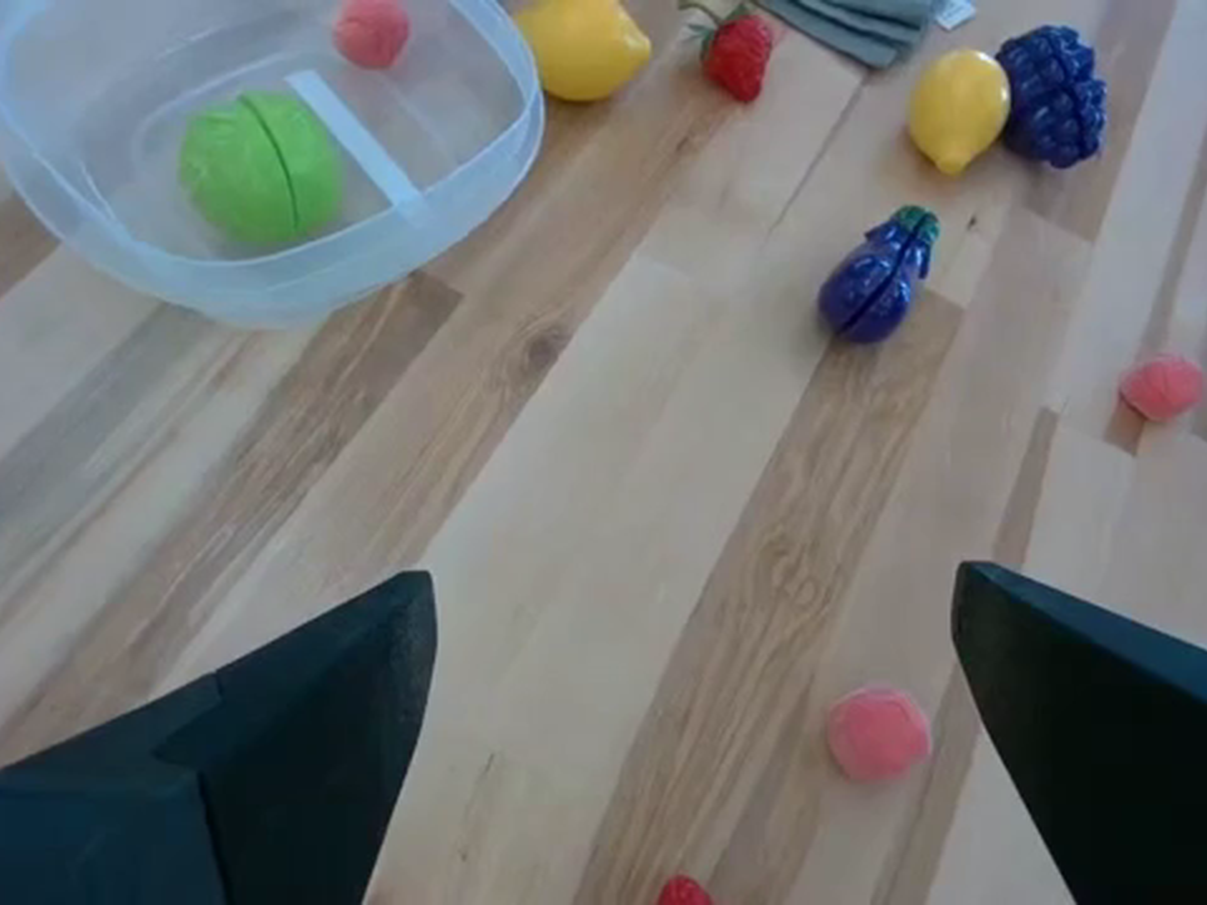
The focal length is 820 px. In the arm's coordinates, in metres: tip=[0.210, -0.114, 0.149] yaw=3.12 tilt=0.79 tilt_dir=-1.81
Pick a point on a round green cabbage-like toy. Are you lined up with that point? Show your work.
Round green cabbage-like toy: pixel (260, 159)
Where the gripper would land if lowered vertically: (538, 725)
Gap right in the image ≈ -0.106 m
Gap up in the image ≈ 0.174 m
Image right, in the arm's axes = (cos(yaw), sin(yaw)) = (cos(3.12), sin(3.12)) = (-1.000, 0.022)
Image up, in the arm's axes = (-sin(yaw), cos(yaw)) = (-0.022, -1.000)
Move = gap right × image right + gap up × image up = -0.106 × (-1.000, 0.022) + 0.174 × (-0.022, -1.000) = (0.102, -0.176) m
Target = tip + move = (0.210, -0.114) + (0.102, -0.176) = (0.312, -0.290) m
Distance to move = √(0.102² + (-0.176)²) = 0.203 m
Lined up (within 0.02 m)? 0.203 ≥ 0.02, so no
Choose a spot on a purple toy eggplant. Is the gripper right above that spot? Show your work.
Purple toy eggplant: pixel (868, 290)
Where the gripper would land if lowered vertically: (538, 725)
Gap right in the image ≈ 0.116 m
Gap up in the image ≈ 0.159 m
Image right, in the arm's axes = (cos(yaw), sin(yaw)) = (cos(3.12), sin(3.12)) = (-1.000, 0.022)
Image up, in the arm's axes = (-sin(yaw), cos(yaw)) = (-0.022, -1.000)
Move = gap right × image right + gap up × image up = 0.116 × (-1.000, 0.022) + 0.159 × (-0.022, -1.000) = (-0.119, -0.156) m
Target = tip + move = (0.210, -0.114) + (-0.119, -0.156) = (0.091, -0.270) m
Distance to move = √((-0.119)² + (-0.156)²) = 0.196 m
Lined up (within 0.02 m)? 0.196 ≥ 0.02, so no
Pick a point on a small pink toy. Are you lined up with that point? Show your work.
Small pink toy: pixel (878, 737)
Where the gripper would land if lowered vertically: (538, 725)
Gap right in the image ≈ 0.105 m
Gap up in the image ≈ -0.003 m
Image right, in the arm's axes = (cos(yaw), sin(yaw)) = (cos(3.12), sin(3.12)) = (-1.000, 0.022)
Image up, in the arm's axes = (-sin(yaw), cos(yaw)) = (-0.022, -1.000)
Move = gap right × image right + gap up × image up = 0.105 × (-1.000, 0.022) + (-0.003) × (-0.022, -1.000) = (-0.105, 0.005) m
Target = tip + move = (0.210, -0.114) + (-0.105, 0.005) = (0.105, -0.109) m
Distance to move = √((-0.105)² + 0.005²) = 0.105 m
Lined up (within 0.02 m)? 0.105 ≥ 0.02, so no
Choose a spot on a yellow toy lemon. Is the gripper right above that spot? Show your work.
Yellow toy lemon: pixel (964, 89)
Where the gripper would land if lowered vertically: (538, 725)
Gap right in the image ≈ 0.171 m
Gap up in the image ≈ 0.267 m
Image right, in the arm's axes = (cos(yaw), sin(yaw)) = (cos(3.12), sin(3.12)) = (-1.000, 0.022)
Image up, in the arm's axes = (-sin(yaw), cos(yaw)) = (-0.022, -1.000)
Move = gap right × image right + gap up × image up = 0.171 × (-1.000, 0.022) + 0.267 × (-0.022, -1.000) = (-0.177, -0.263) m
Target = tip + move = (0.210, -0.114) + (-0.177, -0.263) = (0.033, -0.377) m
Distance to move = √((-0.177)² + (-0.263)²) = 0.317 m
Lined up (within 0.02 m)? 0.317 ≥ 0.02, so no
